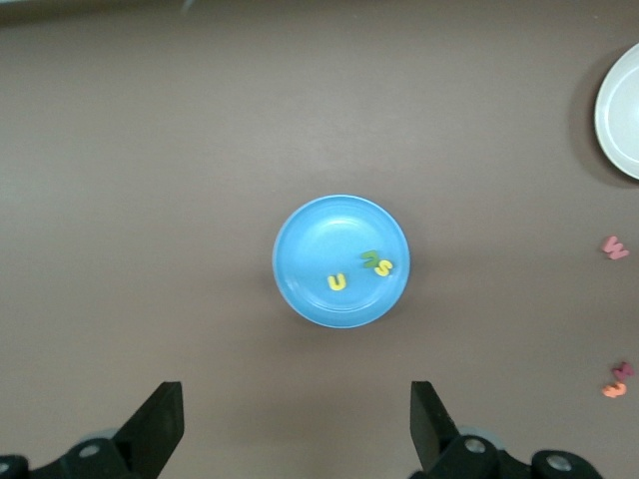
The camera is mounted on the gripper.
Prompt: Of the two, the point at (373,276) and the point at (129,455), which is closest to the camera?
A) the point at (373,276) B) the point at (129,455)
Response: B

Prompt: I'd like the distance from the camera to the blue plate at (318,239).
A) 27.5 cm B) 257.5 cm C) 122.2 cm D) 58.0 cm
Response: D

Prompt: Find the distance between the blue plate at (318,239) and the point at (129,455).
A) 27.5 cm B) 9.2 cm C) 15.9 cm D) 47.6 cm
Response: D

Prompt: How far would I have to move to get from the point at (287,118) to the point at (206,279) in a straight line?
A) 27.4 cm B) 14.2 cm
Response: A

